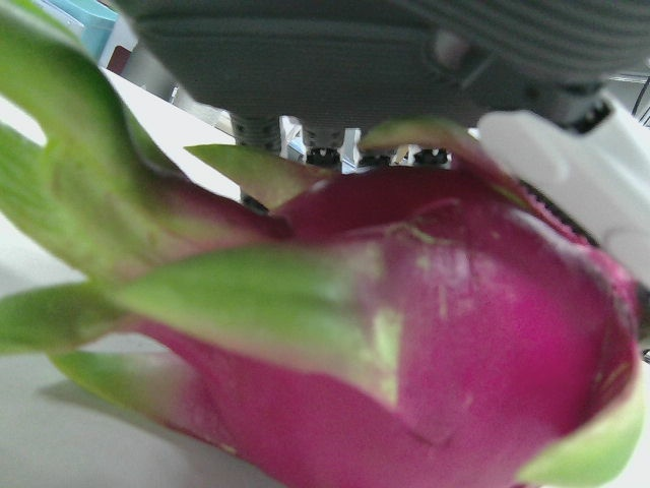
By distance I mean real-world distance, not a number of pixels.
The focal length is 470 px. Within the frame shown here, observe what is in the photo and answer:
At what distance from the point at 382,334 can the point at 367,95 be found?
44mm

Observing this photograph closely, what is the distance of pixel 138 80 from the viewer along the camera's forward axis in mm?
659

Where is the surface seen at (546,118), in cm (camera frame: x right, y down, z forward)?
(3.4, -1.9, 7.1)

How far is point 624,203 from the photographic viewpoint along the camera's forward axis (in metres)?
0.071

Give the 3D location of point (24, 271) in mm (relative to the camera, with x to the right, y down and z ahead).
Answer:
(-103, 10, 160)

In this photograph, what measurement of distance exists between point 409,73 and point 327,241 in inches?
1.35

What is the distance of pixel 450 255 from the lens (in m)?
0.092

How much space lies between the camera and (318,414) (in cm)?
10.5

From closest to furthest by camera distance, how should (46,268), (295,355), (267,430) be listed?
1. (295,355)
2. (267,430)
3. (46,268)

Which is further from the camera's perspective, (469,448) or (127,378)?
(127,378)

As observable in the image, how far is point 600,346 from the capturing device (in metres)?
0.092

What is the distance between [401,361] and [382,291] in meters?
0.014

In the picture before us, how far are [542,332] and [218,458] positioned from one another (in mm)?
96

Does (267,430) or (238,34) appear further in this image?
(267,430)

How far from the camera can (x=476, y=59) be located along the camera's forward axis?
0.233 ft

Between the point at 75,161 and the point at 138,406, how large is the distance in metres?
0.072

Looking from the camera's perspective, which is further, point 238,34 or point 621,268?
point 621,268

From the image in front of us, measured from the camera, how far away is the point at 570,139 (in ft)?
0.232

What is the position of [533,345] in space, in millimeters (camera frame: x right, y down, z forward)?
(40, 20, 91)

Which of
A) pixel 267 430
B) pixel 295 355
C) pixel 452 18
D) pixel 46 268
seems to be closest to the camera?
pixel 452 18

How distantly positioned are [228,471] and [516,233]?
0.334 ft

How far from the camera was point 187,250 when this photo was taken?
10.3cm

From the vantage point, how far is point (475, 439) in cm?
9.5
